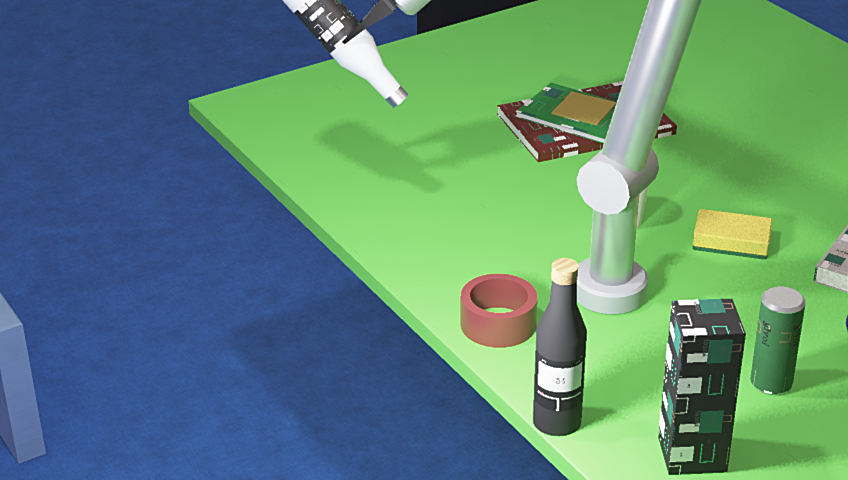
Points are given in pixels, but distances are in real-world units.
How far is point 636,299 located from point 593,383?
0.169 m

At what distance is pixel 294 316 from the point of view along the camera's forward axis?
11.680 feet

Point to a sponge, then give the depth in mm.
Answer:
(732, 234), 2245 mm

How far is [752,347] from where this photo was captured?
2.076 meters

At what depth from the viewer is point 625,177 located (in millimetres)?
2016

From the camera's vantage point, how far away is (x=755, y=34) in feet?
9.277

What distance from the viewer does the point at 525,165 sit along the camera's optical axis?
8.067 ft

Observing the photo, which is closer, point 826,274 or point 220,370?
point 826,274

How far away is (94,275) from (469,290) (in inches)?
70.62

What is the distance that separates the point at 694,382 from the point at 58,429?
1.800 metres

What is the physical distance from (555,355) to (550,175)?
0.617 m

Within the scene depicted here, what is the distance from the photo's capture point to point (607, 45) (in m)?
2.795

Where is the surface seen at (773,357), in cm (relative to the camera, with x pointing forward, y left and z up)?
(195.9, -42.9, -14.4)

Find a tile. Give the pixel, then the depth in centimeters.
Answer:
(584, 108), 254.9 centimeters

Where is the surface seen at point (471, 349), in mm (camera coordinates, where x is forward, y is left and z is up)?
(2075, -62, -142)

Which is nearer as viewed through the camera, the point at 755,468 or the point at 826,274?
the point at 755,468

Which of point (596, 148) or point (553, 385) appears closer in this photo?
point (553, 385)

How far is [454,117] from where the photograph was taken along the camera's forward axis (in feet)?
8.481

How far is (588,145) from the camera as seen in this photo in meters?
2.484
